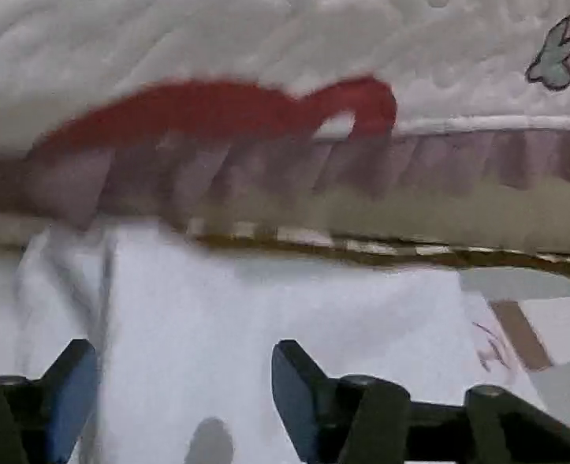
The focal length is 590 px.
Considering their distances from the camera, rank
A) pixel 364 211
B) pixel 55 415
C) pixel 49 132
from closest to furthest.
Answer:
pixel 55 415, pixel 49 132, pixel 364 211

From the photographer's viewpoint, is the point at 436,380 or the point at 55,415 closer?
the point at 55,415

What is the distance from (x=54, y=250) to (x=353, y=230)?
0.21 metres

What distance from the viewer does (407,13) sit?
0.29 meters

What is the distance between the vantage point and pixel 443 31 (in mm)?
306

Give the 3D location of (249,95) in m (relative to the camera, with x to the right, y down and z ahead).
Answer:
(-0.017, -0.069, 0.291)

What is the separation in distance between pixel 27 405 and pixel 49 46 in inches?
7.26

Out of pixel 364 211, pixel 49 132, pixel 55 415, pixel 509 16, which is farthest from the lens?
pixel 364 211

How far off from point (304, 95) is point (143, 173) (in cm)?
9.5

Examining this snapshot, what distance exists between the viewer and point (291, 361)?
0.13m

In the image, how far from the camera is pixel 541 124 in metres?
0.39

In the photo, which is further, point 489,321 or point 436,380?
point 489,321

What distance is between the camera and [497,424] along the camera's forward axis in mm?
86

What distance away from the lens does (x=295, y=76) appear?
0.961ft

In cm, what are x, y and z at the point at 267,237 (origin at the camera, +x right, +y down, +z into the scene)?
(-1.1, 0.3, 37.0)

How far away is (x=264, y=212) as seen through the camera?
36.0 centimetres

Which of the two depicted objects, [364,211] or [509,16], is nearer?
[509,16]

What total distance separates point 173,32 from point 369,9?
9.9 centimetres

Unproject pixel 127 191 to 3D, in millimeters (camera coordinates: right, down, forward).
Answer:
(-84, -22, 308)

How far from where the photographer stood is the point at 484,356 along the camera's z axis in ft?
1.29

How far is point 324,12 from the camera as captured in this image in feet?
0.89

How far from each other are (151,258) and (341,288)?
135 millimetres

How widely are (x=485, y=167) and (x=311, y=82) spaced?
0.17m
